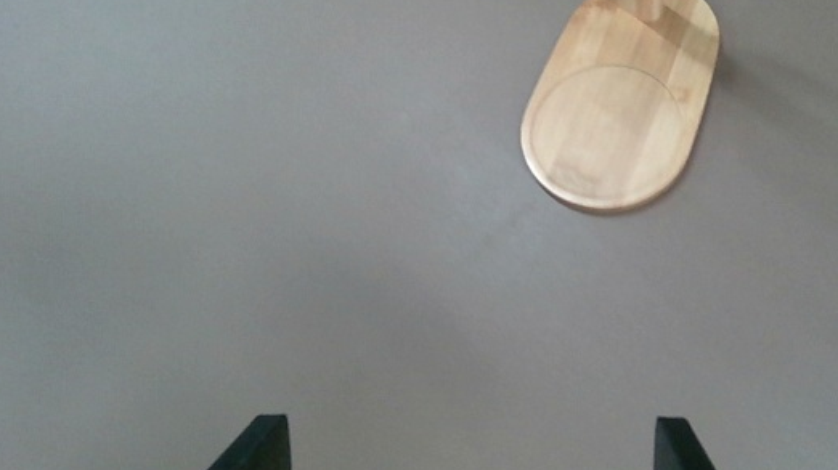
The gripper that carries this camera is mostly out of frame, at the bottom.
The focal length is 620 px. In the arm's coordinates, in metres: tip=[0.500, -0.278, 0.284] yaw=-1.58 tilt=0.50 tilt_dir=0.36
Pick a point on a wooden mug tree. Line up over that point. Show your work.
Wooden mug tree: pixel (618, 98)
Where the gripper would land: (581, 457)
Error right in the image ≈ 0.047 m
Error up in the image ≈ 0.272 m
Image right, in the arm's axes = (cos(yaw), sin(yaw)) = (cos(-1.58), sin(-1.58)) = (-0.009, -1.000)
Image up, in the arm's axes = (-sin(yaw), cos(yaw)) = (1.000, -0.009)
Move = error right × image right + error up × image up = 0.047 × (-0.009, -1.000) + 0.272 × (1.000, -0.009) = (0.272, -0.049) m
Goal = tip + move = (0.500, -0.278) + (0.272, -0.049) = (0.772, -0.327) m
Length of the move = √(0.272² + (-0.049)²) = 0.276 m
Lined up before the move (within 0.02 m)? 0.276 ≥ 0.02, so no
